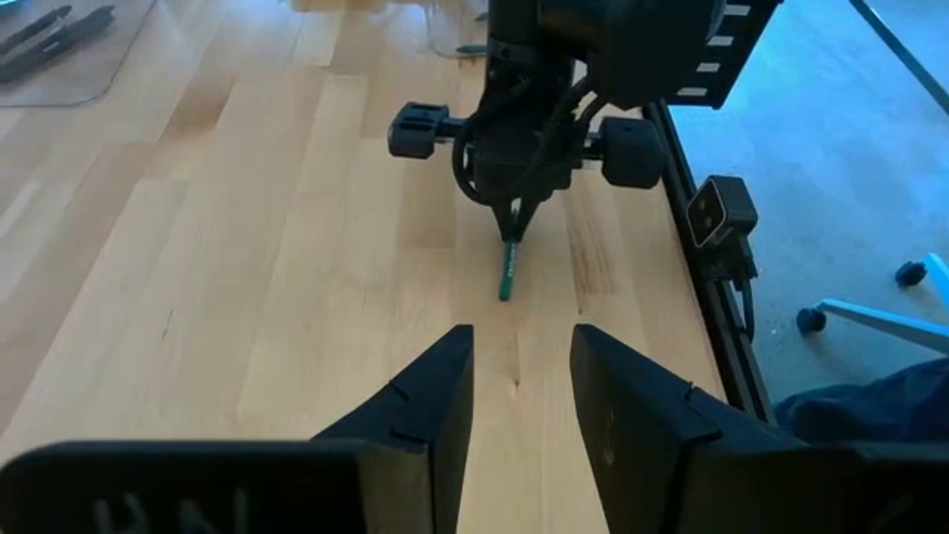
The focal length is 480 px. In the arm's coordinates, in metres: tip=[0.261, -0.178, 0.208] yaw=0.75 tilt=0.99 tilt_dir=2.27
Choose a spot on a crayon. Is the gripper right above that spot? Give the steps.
Crayon: at (506, 275)
Where the gripper would land: (469, 523)
Error right in the image ≈ 0.025 m
Error up in the image ≈ 0.171 m
Image right, in the arm's axes = (cos(yaw), sin(yaw)) = (cos(0.75), sin(0.75)) = (0.732, 0.682)
Image up, in the arm's axes = (-sin(yaw), cos(yaw)) = (-0.682, 0.732)
Move = error right × image right + error up × image up = 0.025 × (0.732, 0.682) + 0.171 × (-0.682, 0.732) = (-0.098, 0.142) m
New position = tip + move = (0.261, -0.178) + (-0.098, 0.142) = (0.163, -0.036) m
Distance to move = √((-0.098)² + 0.142²) = 0.173 m
Lined up (within 0.02 m)? 0.173 ≥ 0.02, so no
